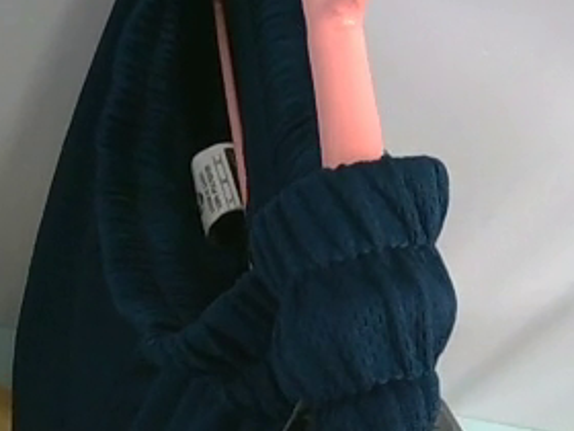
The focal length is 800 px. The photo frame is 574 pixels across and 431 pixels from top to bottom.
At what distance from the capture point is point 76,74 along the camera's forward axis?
0.432 metres

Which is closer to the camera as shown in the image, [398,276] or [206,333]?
[398,276]

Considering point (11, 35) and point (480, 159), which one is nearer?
point (11, 35)

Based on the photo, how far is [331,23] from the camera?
0.153m

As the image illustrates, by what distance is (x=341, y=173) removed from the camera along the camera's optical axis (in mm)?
127

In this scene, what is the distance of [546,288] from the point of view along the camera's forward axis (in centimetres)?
57.9

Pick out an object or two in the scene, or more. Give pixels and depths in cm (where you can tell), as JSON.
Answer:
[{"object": "pink hanger", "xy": [347, 56]}, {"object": "shorts", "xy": [351, 302], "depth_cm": 11.7}]

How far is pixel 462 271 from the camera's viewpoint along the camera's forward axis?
1.845ft

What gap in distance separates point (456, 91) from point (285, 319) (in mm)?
336

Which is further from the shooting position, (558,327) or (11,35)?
(558,327)

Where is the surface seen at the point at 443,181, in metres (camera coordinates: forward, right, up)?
(0.134, 0.026, 0.006)

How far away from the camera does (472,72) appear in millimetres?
425

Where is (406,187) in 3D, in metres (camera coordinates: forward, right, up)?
(0.127, 0.019, 0.004)

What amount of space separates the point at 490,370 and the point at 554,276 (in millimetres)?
144

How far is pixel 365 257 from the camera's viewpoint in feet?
0.400

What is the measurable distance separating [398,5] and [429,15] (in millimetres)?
17

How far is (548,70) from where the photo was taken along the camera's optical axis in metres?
0.423
